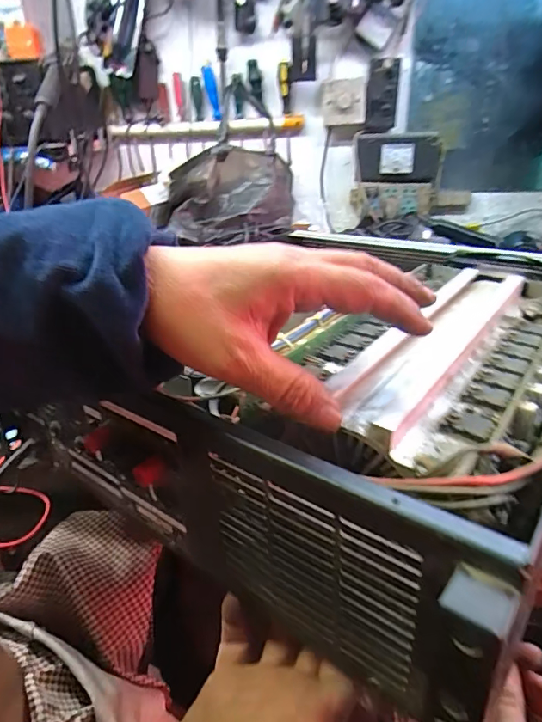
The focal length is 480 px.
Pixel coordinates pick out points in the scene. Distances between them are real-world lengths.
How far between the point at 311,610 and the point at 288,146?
3.633ft

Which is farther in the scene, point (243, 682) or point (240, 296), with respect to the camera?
point (243, 682)

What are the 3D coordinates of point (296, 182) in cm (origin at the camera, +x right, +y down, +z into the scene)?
(6.3, -44.2, 119.4)

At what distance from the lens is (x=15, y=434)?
470 millimetres

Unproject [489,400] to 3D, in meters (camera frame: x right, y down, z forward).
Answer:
(0.139, 0.025, 0.306)

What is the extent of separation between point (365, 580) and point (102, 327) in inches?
6.95

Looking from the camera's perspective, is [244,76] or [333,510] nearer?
[333,510]

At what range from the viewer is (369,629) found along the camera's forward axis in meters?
0.247

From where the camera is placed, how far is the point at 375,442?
0.267m

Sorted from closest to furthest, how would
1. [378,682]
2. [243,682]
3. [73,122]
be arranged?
[378,682], [243,682], [73,122]

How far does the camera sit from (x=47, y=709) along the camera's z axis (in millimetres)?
361

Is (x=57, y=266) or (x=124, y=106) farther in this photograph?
(x=124, y=106)

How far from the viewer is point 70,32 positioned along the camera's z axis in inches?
34.70

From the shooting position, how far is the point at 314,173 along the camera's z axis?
1185 millimetres

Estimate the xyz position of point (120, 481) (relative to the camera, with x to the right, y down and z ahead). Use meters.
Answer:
(-0.115, 0.092, 0.368)

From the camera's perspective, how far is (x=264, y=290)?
240 mm

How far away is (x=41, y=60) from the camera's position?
878 mm

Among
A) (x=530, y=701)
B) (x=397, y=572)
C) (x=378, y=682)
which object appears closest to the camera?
(x=397, y=572)

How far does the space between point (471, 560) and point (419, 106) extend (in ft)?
3.676

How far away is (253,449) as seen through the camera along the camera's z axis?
0.252m

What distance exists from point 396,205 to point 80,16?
0.788m

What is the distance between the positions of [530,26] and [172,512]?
1109 millimetres

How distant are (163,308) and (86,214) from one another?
0.079m
